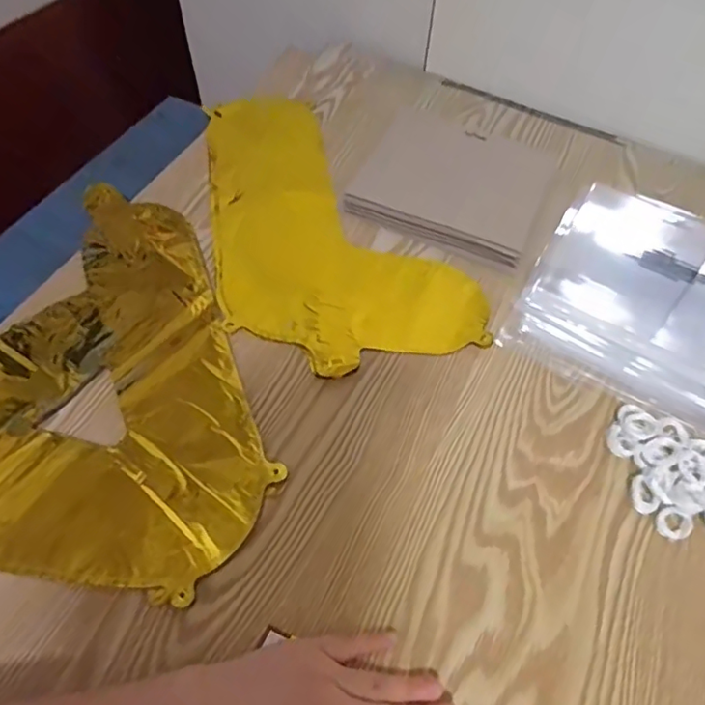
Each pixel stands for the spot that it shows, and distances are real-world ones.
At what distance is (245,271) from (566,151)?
42.5 cm

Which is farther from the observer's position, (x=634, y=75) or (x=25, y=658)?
(x=634, y=75)

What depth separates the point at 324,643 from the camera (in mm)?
365

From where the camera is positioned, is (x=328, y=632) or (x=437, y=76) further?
(x=437, y=76)

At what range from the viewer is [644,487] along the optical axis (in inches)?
17.17

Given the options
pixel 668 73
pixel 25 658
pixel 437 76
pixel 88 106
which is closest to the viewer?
pixel 25 658

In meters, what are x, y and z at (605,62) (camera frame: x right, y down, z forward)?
(0.315, -0.362, 0.683)

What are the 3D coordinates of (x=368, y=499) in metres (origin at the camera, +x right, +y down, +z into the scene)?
(0.012, 0.114, 0.425)

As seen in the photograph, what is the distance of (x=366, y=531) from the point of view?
41.2cm

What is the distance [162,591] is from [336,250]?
0.35 meters

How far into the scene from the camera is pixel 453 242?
58.2cm

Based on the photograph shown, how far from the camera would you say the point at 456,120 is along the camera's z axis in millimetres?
694

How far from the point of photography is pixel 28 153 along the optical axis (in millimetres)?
971

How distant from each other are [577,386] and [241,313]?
31.3 centimetres

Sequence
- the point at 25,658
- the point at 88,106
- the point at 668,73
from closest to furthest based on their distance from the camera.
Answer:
the point at 25,658
the point at 668,73
the point at 88,106

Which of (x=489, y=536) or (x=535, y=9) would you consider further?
(x=535, y=9)

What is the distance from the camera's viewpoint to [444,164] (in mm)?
632

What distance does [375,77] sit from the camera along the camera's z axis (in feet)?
2.43

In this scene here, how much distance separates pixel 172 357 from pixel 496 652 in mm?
344

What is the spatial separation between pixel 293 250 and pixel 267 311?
0.08 m

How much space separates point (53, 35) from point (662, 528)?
1101mm

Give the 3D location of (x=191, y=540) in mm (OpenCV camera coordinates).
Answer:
(-116, 136, 396)

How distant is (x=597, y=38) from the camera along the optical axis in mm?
674
